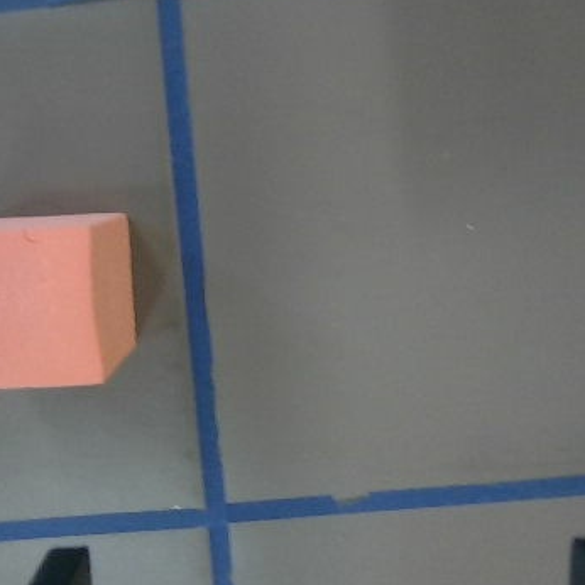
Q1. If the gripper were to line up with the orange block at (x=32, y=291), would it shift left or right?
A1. left

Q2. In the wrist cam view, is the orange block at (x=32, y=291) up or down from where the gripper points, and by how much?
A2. up by 3.9 centimeters

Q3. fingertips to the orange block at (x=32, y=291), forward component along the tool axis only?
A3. 13.1 centimeters

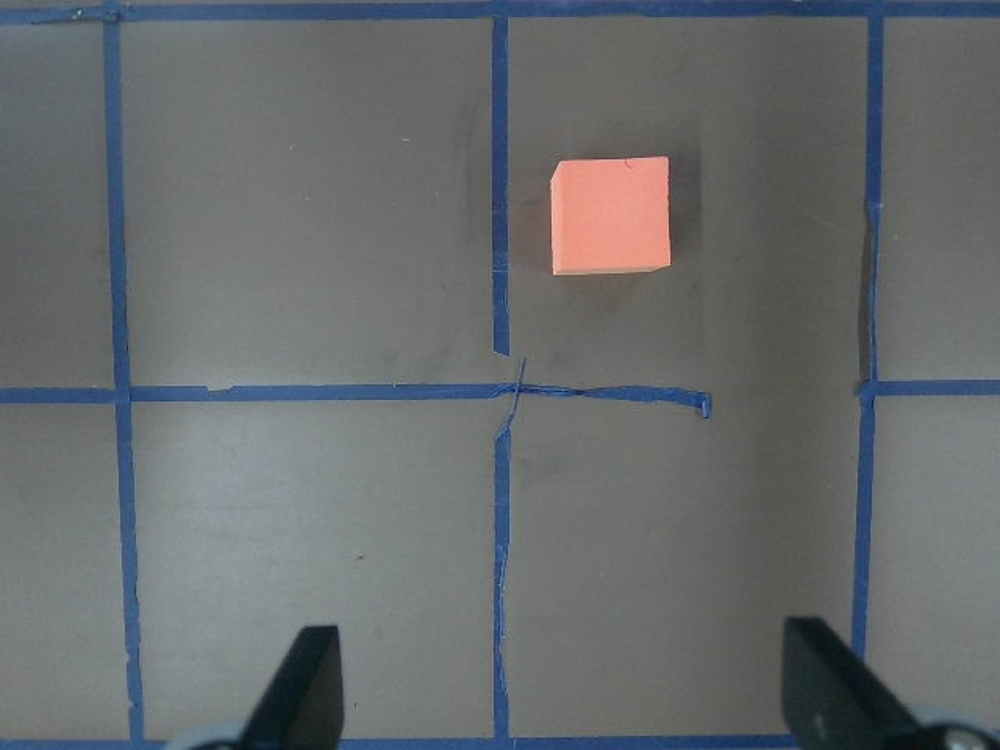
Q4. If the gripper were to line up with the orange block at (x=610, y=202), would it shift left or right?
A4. right

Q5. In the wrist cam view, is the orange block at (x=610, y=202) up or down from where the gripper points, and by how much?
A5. up by 12.9 centimeters

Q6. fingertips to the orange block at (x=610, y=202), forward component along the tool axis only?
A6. 25.8 centimeters

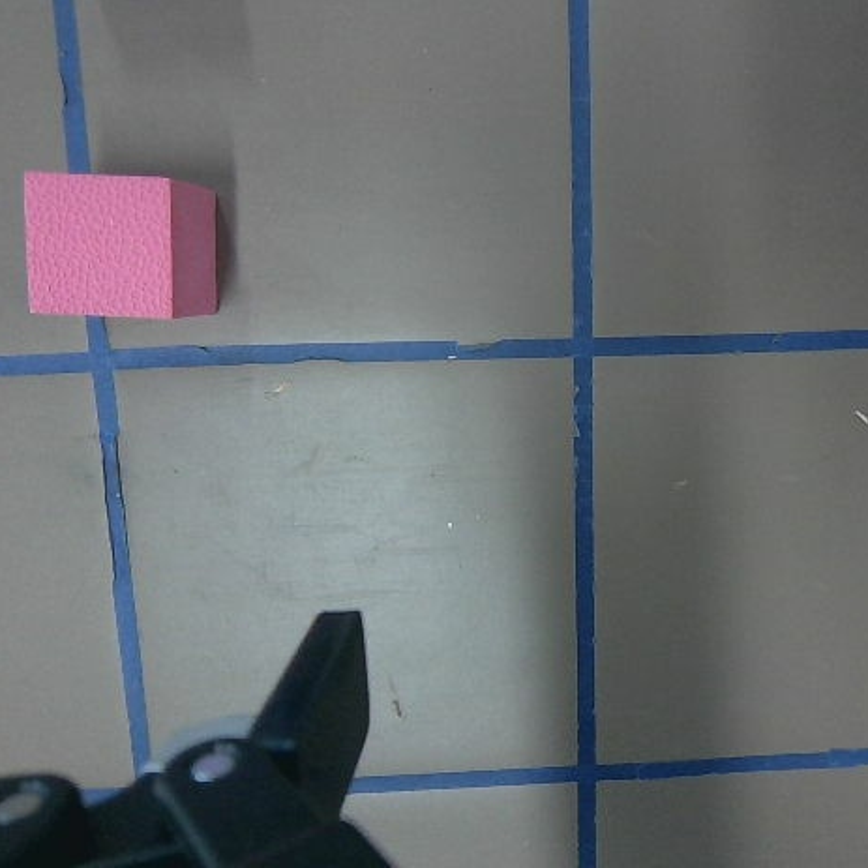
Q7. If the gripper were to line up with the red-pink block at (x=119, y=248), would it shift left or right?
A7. left

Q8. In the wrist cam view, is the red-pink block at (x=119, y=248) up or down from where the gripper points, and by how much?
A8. up by 6.4 centimeters

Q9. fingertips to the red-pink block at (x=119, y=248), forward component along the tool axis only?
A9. 22.3 centimeters

